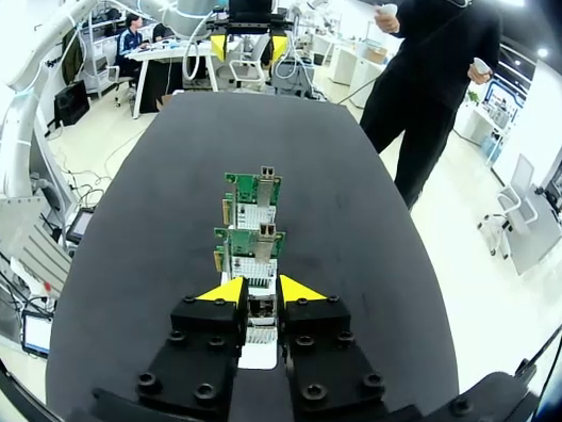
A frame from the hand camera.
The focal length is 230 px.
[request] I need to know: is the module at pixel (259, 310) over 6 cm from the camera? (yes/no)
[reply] yes
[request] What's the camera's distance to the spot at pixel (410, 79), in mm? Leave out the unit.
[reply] 704
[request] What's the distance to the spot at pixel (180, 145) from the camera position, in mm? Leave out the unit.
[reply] 505
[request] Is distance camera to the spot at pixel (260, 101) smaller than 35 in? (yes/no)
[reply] yes
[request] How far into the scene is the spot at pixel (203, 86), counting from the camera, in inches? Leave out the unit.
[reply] 100.4
